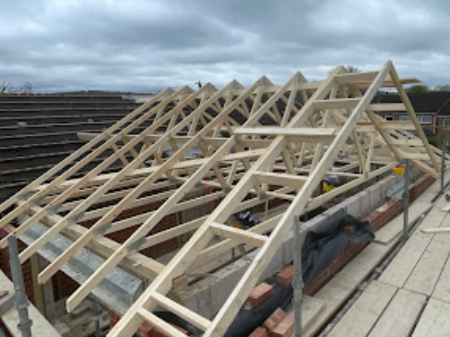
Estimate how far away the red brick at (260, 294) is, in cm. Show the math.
Opposite edges: (269, 283), (251, 305)
True size: about 28.2 cm
Size in the image = sqrt((269 - 251)^2 + (305 - 283)^2) = 28 px
Focal length: about 340 px
Depth = focal length * true size / size in the image = 340 * 28.2 / 28 = 342.4 cm
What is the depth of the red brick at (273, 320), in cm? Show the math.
Opposite edges: (283, 310), (265, 329)
True size: about 25.6 cm
Size in the image = sqrt((283 - 265)^2 + (329 - 310)^2) = 26 px
Depth = focal length * true size / size in the image = 340 * 25.6 / 26 = 334.8 cm
